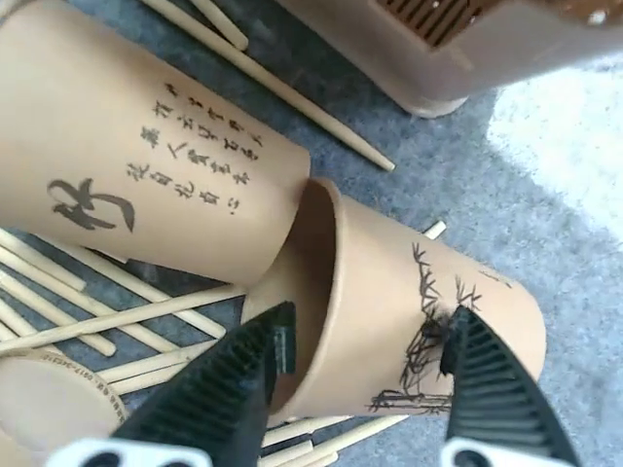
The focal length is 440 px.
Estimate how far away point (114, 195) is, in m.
0.11
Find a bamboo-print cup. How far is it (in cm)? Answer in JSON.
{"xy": [127, 160], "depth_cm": 11.3}
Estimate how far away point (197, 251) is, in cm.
12.9
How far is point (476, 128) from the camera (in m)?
0.18
